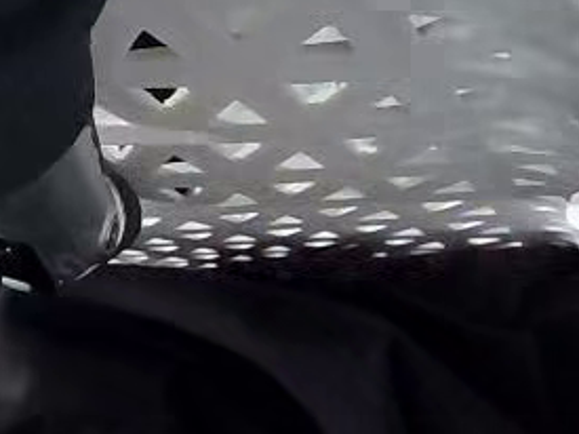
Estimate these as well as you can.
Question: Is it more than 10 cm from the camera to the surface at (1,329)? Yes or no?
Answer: yes

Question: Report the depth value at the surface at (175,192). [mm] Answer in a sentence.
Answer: In camera coordinates, the surface at (175,192) has a depth of 130 mm.

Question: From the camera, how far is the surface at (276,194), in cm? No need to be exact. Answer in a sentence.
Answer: The range from the camera to the surface at (276,194) is 14 cm.

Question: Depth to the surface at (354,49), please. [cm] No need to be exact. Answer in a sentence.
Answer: The range from the camera to the surface at (354,49) is 8 cm.

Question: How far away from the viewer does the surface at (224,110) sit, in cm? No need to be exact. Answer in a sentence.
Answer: The range from the camera to the surface at (224,110) is 10 cm.

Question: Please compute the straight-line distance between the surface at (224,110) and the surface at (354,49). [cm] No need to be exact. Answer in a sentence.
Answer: From the surface at (224,110) to the surface at (354,49) it is 2 cm.

